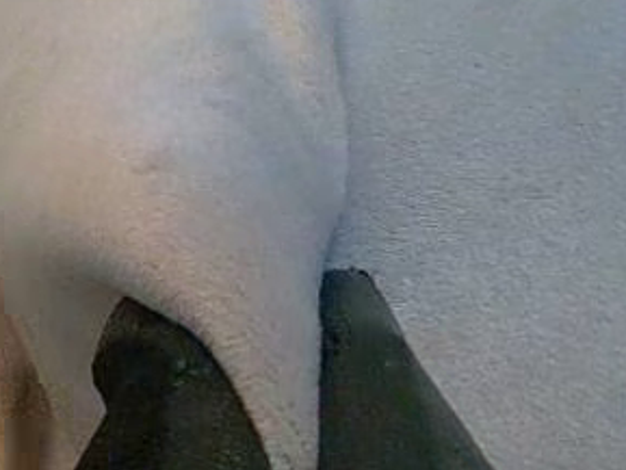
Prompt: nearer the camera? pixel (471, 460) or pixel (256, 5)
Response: Pixel (471, 460)

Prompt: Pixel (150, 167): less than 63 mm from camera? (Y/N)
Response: N

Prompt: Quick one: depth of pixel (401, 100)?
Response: Around 121 mm

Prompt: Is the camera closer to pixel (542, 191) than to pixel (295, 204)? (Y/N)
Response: N

